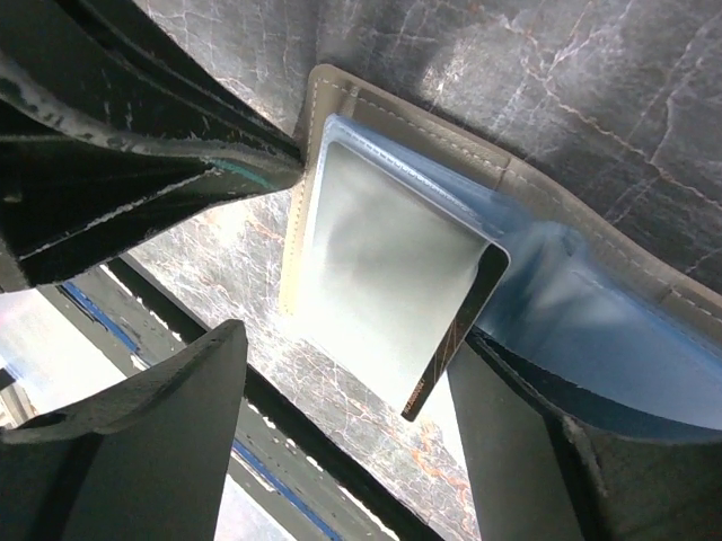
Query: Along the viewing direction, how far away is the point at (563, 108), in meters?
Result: Somewhere near 0.105 m.
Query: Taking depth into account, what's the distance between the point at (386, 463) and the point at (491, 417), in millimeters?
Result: Roughly 136 mm.
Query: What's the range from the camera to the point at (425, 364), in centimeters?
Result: Close to 14.1 cm.
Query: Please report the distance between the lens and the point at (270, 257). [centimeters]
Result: Close to 19.3 cm.
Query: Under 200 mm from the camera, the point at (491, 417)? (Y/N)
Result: Y
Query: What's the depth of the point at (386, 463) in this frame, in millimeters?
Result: It's roughly 226 mm from the lens.
